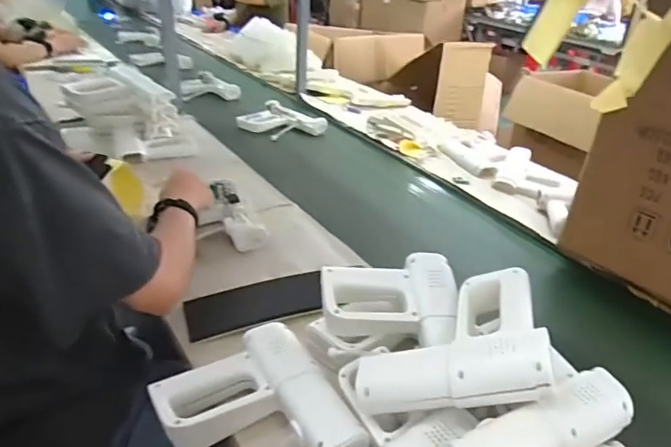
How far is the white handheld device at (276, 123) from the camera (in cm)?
152.1
